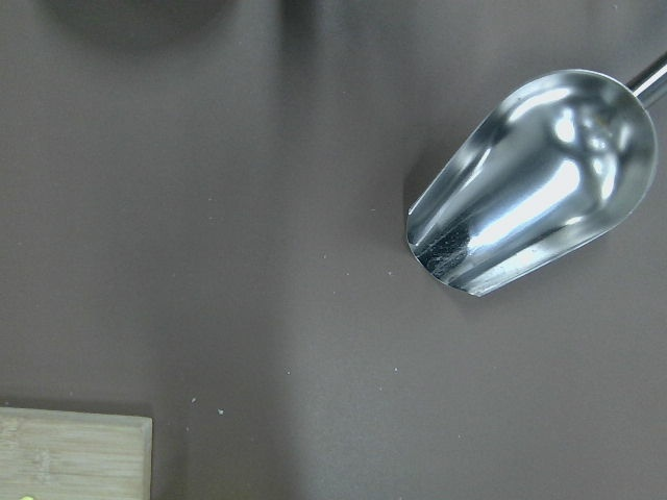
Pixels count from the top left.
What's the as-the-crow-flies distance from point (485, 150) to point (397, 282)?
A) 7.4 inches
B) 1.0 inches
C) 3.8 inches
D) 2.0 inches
C
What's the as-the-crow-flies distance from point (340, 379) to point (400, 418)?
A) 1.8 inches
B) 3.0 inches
A
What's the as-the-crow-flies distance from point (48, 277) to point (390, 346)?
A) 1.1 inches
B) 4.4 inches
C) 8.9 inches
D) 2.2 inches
C
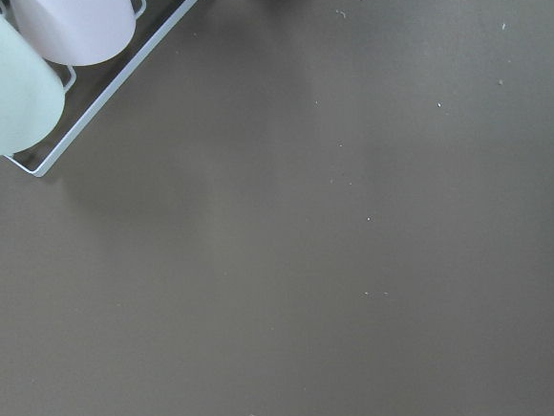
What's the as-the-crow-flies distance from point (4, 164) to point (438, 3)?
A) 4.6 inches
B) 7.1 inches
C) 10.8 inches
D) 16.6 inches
D
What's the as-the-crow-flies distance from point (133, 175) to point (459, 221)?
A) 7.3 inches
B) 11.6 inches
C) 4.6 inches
B
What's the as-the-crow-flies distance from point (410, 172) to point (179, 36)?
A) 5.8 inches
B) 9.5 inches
B
